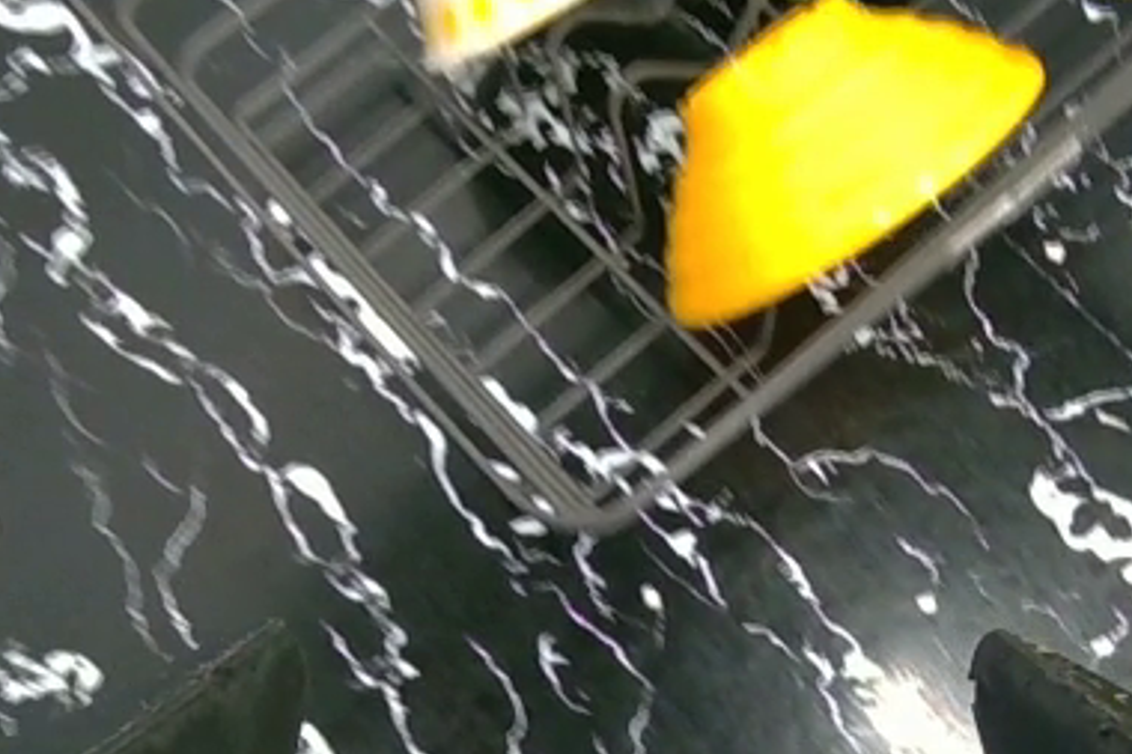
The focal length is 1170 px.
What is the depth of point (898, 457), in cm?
39.5
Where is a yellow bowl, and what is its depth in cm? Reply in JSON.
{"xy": [853, 111], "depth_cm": 30.5}
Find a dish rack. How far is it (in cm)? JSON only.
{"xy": [478, 216], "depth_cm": 42.6}
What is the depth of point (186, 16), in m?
0.455
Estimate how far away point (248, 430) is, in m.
0.408
